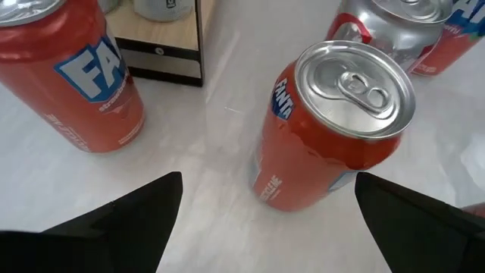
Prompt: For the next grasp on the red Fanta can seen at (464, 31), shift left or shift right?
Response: Right.

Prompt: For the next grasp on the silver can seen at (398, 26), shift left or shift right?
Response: Right.

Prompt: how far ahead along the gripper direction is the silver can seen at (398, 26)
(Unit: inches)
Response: 2.1 in.

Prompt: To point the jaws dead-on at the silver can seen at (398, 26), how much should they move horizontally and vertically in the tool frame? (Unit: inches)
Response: 3.0 in to the right, then 2.7 in up.

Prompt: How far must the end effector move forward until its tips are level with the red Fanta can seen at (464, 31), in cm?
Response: 15.8 cm.

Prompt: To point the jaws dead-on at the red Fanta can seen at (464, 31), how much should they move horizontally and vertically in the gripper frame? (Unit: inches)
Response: 7.8 in to the right, then 2.9 in up.

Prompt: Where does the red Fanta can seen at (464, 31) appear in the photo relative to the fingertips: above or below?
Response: Above.

